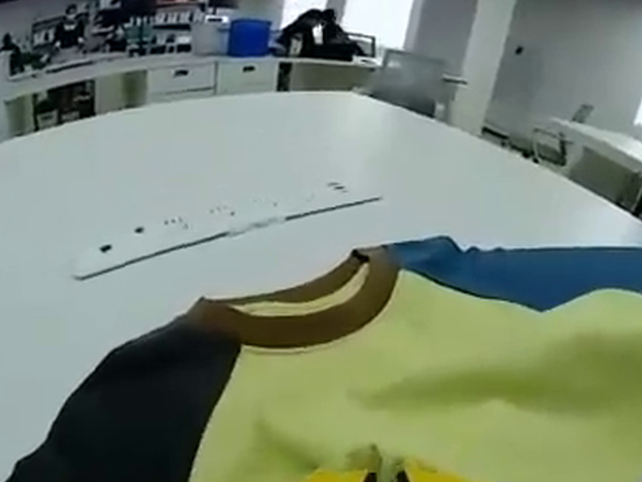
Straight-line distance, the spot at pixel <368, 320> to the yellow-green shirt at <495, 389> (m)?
Around 0.080 metres.
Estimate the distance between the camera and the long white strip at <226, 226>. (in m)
Around 0.309 metres.
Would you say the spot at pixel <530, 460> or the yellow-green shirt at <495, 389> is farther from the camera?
The yellow-green shirt at <495, 389>.
